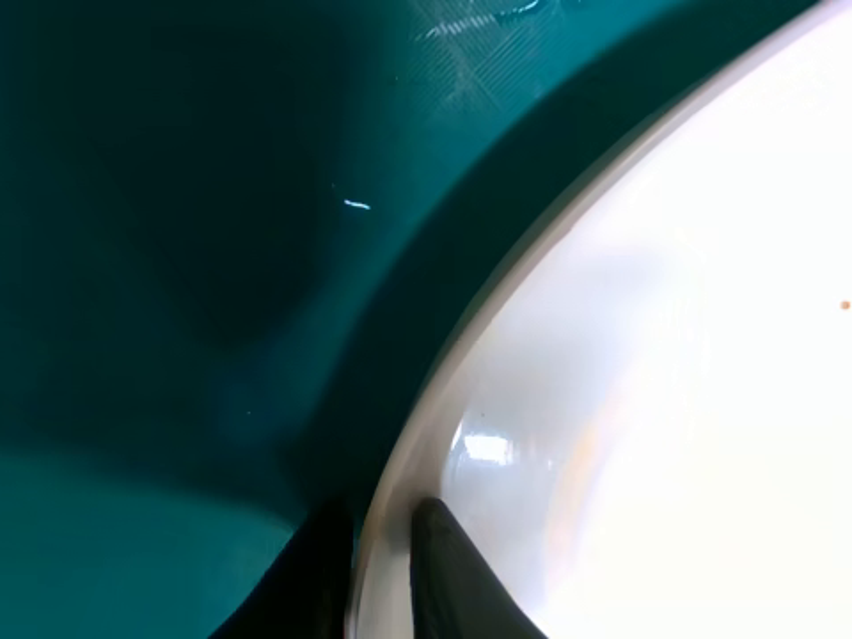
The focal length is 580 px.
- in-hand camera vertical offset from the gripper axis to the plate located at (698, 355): up: 2.9 centimeters
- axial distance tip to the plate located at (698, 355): 0.5 centimeters
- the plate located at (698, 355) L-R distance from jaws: right: 4.9 centimeters
